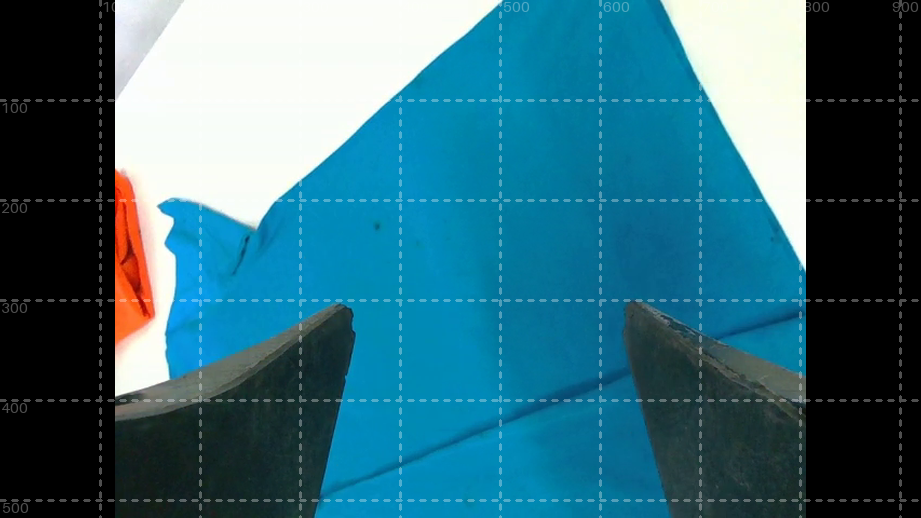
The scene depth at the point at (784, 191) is 21.9 centimeters.
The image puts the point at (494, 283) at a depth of 31.5 centimeters.
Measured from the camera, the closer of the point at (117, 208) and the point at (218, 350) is the point at (218, 350).
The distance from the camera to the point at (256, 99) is 47.8 centimeters.
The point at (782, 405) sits 6.7 centimeters from the camera.
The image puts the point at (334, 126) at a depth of 41.1 centimeters.
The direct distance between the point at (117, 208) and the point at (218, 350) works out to 28.0 centimeters.
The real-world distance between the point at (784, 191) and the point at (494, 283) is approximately 17.5 centimeters.
